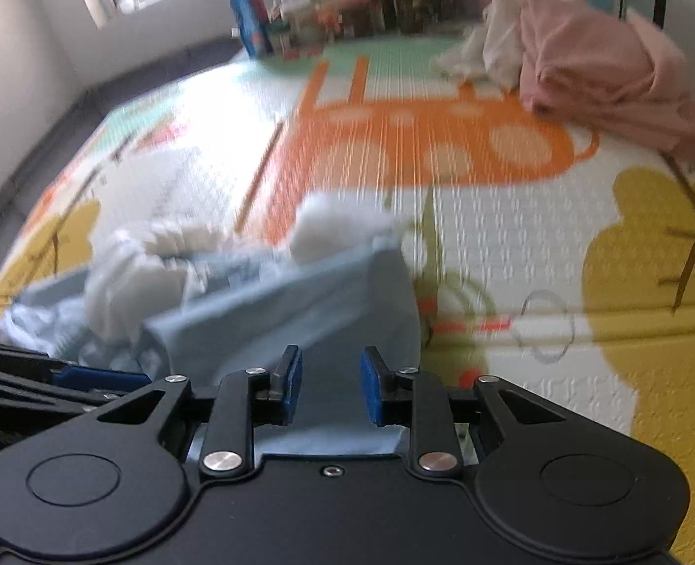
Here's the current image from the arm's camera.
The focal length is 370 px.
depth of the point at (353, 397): 19.1 centimeters
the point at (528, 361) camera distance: 20.8 centimeters
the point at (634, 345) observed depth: 19.3 centimeters
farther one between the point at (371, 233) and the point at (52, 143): the point at (52, 143)
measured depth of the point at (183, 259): 28.5 centimeters
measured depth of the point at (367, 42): 55.8 centimeters
